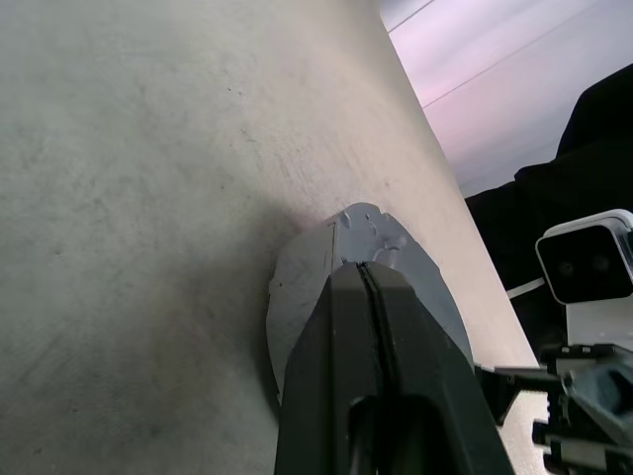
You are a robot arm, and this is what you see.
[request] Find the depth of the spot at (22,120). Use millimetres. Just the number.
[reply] 92
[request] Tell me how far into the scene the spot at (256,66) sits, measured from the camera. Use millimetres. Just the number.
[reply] 199
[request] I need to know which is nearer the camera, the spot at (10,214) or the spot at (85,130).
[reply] spot at (10,214)
